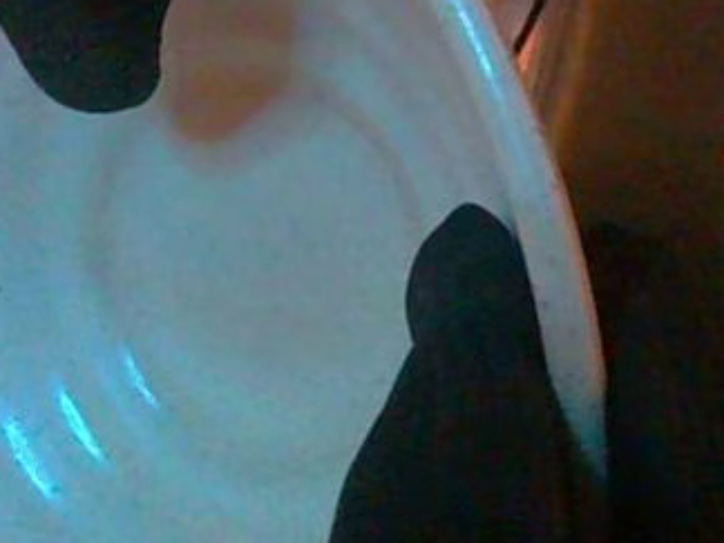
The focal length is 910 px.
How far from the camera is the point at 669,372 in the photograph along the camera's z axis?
0.065 m

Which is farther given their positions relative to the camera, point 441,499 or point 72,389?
point 72,389

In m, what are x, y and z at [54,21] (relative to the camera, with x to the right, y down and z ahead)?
(-0.033, -0.028, 0.102)

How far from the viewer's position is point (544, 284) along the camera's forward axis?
70 mm

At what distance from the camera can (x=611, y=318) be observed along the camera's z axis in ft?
0.233

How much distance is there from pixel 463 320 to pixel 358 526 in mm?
18

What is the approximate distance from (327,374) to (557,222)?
2.81 inches

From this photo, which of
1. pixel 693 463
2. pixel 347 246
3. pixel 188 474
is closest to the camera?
pixel 693 463

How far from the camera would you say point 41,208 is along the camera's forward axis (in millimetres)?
155

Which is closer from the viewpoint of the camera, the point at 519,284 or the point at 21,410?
the point at 519,284

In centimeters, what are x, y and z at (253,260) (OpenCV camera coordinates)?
(-1.6, -0.2, 13.9)

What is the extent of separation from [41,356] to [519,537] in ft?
0.396

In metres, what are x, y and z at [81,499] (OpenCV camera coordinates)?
(-0.046, 0.037, 0.161)

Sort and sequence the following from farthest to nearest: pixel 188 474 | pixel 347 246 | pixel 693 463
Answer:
1. pixel 188 474
2. pixel 347 246
3. pixel 693 463

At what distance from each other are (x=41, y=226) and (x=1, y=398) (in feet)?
0.101

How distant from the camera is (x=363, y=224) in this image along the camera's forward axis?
0.123m

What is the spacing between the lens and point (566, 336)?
6.9 cm

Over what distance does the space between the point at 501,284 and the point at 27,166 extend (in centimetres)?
10.4

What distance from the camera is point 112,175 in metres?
0.148

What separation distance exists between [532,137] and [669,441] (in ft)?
0.081

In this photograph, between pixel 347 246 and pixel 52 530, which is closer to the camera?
pixel 347 246

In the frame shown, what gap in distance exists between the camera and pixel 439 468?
0.208 ft

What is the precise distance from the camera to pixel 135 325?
0.509ft
